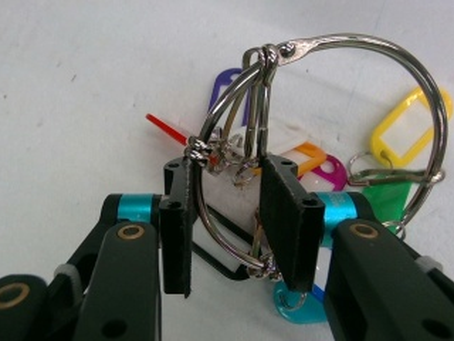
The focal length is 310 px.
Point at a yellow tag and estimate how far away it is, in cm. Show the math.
Location: (403, 134)
Edge pixels: (389, 114), (423, 148)
Span in the image = sqrt((423 - 389)**2 + (148 - 114)**2) = 48 px
True span ~ 2.2 cm
Distance from the camera = focal length * true span / span in the image = 310 * 2.2 / 48 = 14.2 cm
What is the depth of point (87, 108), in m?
0.176
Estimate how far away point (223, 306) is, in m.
0.141
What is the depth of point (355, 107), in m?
0.156
